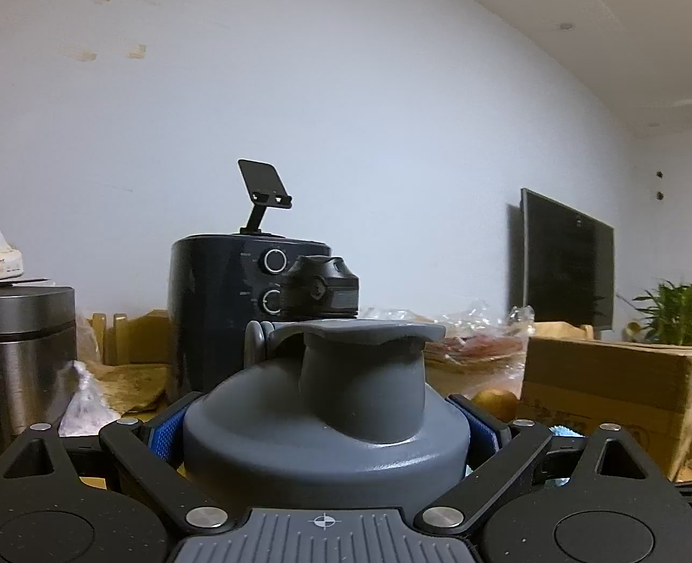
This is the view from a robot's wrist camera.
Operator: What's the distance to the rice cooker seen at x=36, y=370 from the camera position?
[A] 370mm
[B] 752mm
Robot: [A] 370mm
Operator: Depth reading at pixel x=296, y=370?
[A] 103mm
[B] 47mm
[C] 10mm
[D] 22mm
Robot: [A] 103mm
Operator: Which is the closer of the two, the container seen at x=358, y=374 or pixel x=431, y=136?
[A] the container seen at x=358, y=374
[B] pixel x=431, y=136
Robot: [A] the container seen at x=358, y=374
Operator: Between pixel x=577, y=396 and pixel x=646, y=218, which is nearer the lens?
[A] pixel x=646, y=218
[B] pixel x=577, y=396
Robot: [B] pixel x=577, y=396
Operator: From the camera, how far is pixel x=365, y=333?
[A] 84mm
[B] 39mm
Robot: [A] 84mm
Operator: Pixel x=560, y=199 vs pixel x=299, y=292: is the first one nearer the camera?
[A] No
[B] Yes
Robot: [A] No
